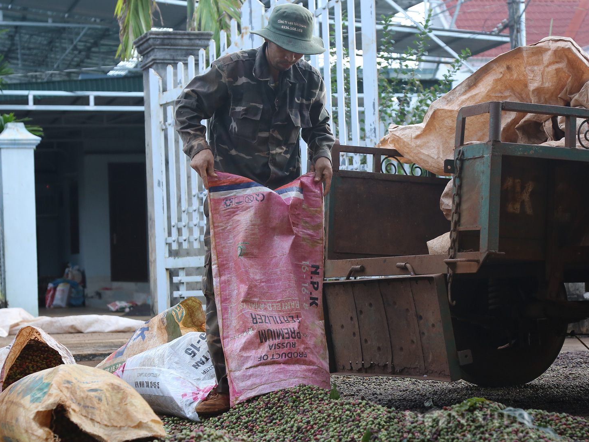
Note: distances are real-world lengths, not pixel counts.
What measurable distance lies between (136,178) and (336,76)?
1000 cm

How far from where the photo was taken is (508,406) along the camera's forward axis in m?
3.46

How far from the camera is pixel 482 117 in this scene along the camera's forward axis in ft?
12.6

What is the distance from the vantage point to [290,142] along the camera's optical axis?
3.67 meters

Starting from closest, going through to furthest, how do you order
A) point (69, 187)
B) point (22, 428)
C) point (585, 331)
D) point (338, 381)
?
point (22, 428) → point (338, 381) → point (585, 331) → point (69, 187)

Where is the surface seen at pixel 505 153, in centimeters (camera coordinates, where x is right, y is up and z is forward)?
(86, 27, 295)

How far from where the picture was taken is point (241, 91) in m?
3.55

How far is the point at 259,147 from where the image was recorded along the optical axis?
3598 mm

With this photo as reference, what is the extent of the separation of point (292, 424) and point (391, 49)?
527 centimetres

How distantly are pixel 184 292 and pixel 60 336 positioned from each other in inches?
64.8

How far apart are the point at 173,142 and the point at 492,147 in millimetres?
4585

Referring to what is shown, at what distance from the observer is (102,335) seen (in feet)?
25.2

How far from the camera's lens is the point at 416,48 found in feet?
23.8

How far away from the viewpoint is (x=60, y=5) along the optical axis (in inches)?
557

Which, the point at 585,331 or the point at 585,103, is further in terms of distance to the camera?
the point at 585,331

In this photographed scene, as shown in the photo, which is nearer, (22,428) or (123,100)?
(22,428)

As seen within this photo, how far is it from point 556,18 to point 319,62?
18.8 meters

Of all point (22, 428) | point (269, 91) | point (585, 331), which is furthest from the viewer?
point (585, 331)

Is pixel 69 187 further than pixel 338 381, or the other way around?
pixel 69 187

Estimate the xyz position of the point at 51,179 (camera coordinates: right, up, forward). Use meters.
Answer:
(-5.96, 1.02, 17.74)

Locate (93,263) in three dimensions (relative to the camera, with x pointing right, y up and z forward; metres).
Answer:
(-4.03, -0.84, 14.46)

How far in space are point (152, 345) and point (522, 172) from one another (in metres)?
2.25

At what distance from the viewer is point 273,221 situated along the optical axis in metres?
3.37
